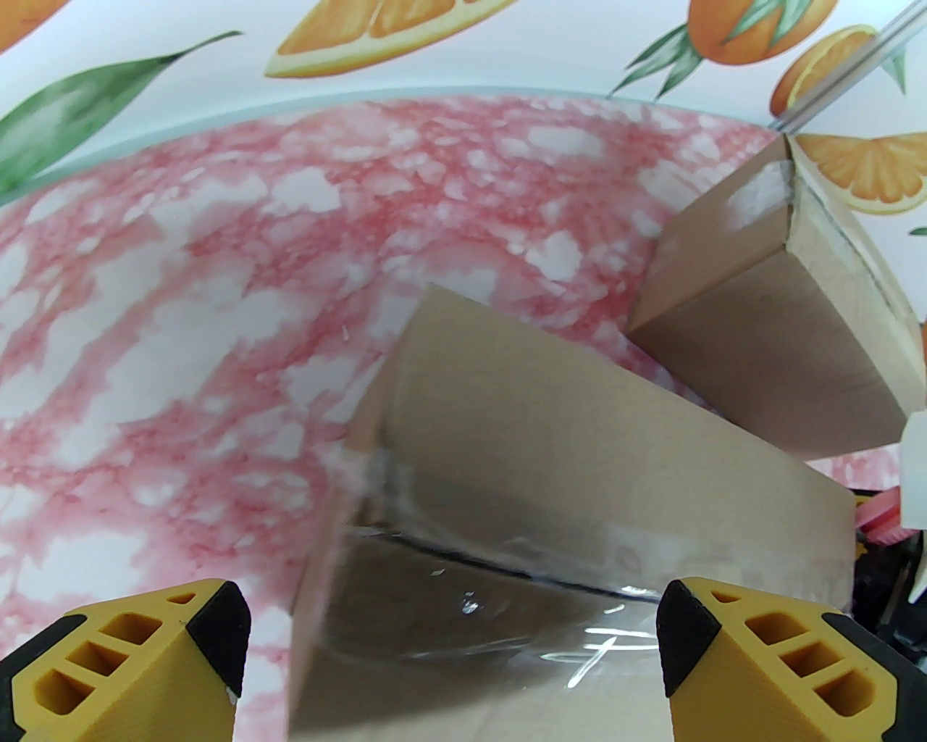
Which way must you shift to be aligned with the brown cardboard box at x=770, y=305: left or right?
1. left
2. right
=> 2.
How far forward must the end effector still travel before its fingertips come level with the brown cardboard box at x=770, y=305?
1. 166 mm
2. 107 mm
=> 1.
